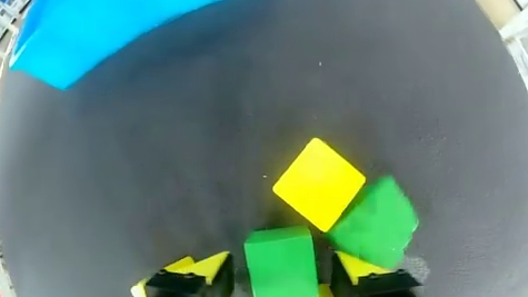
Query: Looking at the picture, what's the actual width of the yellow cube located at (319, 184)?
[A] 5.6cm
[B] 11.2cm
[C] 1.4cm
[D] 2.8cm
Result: D
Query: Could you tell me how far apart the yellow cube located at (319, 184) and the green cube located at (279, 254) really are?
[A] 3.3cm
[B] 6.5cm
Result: A
